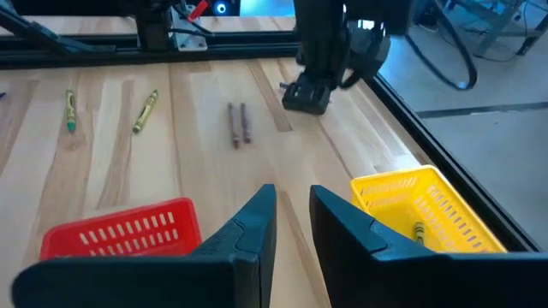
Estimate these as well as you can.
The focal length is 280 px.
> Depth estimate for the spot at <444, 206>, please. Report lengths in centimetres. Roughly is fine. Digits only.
30
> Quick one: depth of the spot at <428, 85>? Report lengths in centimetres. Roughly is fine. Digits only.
216
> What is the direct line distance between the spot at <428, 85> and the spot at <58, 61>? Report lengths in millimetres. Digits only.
2361
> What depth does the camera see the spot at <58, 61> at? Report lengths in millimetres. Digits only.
438
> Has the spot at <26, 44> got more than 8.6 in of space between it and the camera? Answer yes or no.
Yes.
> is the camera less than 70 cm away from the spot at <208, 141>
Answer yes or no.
Yes.
